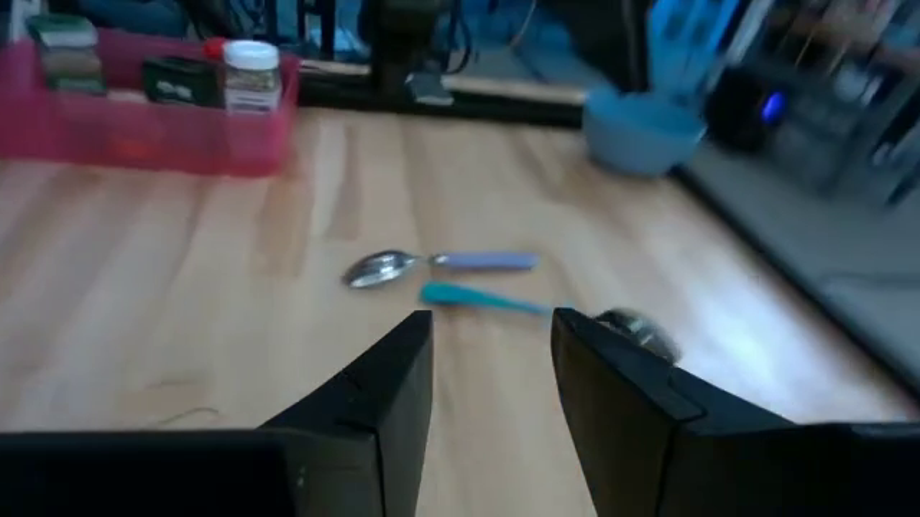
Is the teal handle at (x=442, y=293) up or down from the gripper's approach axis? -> down
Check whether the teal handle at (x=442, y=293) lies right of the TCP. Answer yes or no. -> no
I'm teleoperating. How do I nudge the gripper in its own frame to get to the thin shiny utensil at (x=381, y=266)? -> 0.070 m left, then 0.080 m down, then 0.247 m forward
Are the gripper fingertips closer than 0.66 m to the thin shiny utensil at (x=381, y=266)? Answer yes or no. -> yes
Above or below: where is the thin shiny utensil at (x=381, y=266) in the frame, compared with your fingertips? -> above
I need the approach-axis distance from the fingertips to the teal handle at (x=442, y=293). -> 0.227 m
